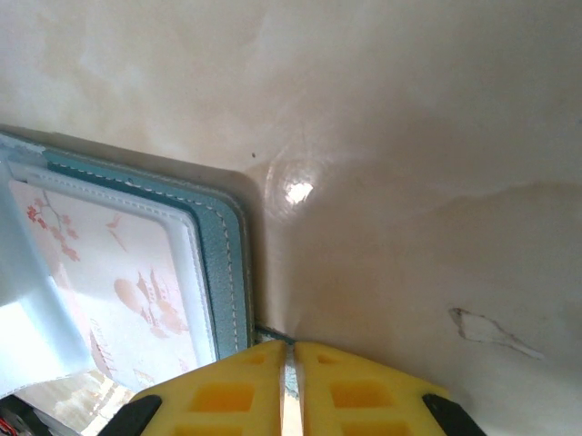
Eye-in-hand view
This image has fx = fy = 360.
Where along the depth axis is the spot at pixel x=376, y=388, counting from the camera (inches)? 2.7 inches or so.
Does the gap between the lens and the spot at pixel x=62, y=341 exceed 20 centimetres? no
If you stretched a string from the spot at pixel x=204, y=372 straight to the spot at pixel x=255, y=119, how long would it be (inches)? Straight line: 2.0 inches.
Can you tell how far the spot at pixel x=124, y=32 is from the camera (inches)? I'd say 2.6 inches.
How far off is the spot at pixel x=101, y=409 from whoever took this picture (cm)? Maybe 20.9 centimetres.
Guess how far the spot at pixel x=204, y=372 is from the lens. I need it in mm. Roughly 72 millimetres from the viewpoint.
